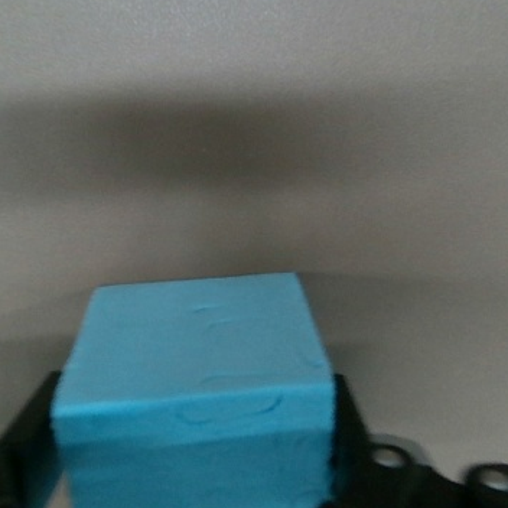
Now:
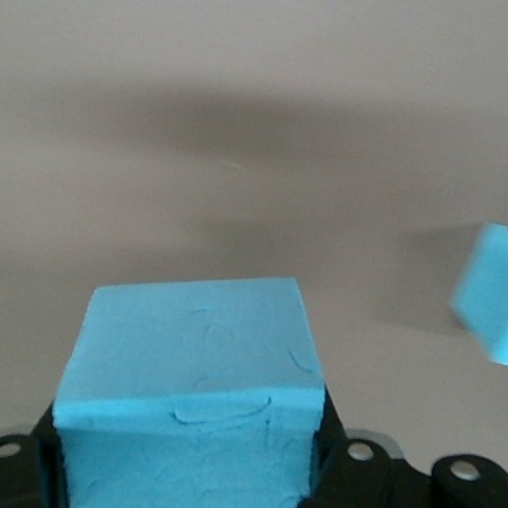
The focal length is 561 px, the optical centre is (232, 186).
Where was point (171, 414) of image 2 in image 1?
moved
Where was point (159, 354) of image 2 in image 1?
moved
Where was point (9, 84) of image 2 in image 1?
[487, 182]
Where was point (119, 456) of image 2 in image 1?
moved
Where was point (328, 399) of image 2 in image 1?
on the gripper
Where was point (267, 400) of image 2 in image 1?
moved
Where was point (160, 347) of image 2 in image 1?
moved
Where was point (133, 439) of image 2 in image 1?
moved
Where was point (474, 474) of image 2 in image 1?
on the gripper
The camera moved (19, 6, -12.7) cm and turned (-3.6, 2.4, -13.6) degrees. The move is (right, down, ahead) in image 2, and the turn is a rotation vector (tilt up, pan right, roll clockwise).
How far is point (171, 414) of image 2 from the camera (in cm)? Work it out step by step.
Match in image 1: it moved, so can't triangulate
Depth ≈ 12.4 cm
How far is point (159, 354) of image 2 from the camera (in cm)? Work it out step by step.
Match in image 1: it moved, so can't triangulate
Depth ≈ 14.1 cm
